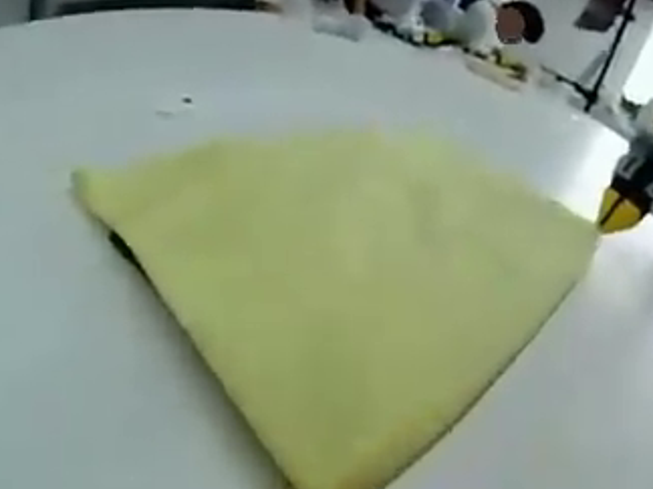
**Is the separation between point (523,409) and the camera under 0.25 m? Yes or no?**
yes

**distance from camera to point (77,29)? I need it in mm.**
551

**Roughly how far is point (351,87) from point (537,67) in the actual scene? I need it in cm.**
173.9

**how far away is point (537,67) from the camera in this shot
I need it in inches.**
70.0

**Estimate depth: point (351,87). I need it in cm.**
51.5

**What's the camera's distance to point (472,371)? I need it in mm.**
175

